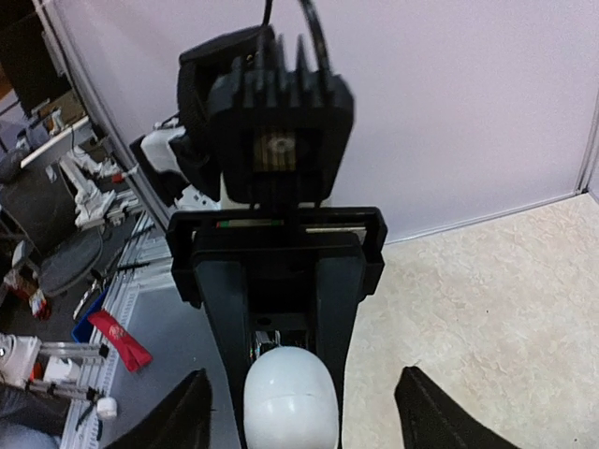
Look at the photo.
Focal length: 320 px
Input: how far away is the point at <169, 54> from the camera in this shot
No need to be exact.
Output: 17 in.
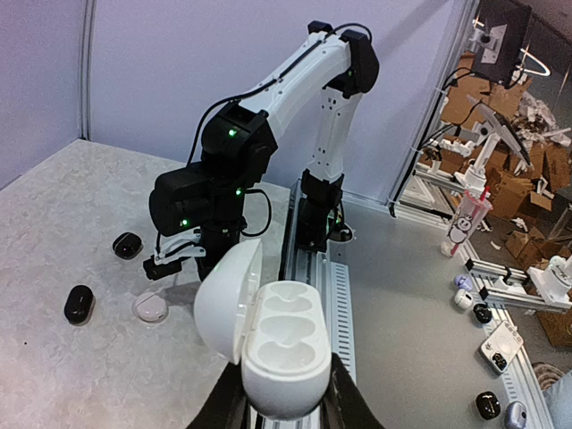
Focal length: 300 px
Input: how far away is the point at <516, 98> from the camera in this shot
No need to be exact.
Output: 113 in.
